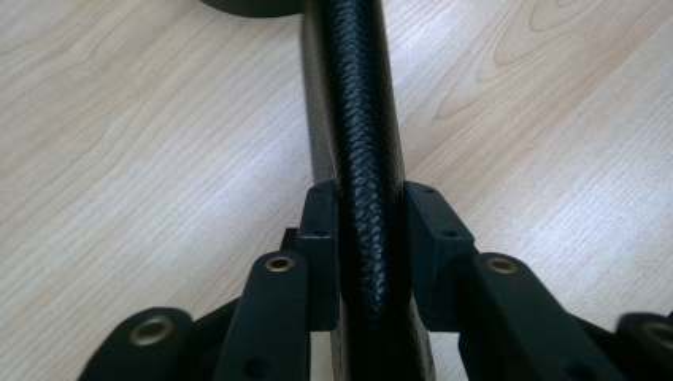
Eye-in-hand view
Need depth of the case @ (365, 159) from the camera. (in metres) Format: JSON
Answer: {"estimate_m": 0.097}
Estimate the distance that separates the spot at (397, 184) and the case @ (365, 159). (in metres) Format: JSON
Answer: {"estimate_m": 0.012}
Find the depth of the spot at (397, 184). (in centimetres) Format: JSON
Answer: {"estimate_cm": 9.9}
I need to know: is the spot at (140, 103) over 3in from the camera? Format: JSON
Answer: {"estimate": true}
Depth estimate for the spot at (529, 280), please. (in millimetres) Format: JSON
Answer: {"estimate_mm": 66}
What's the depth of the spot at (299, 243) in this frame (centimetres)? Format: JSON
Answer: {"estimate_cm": 7.8}
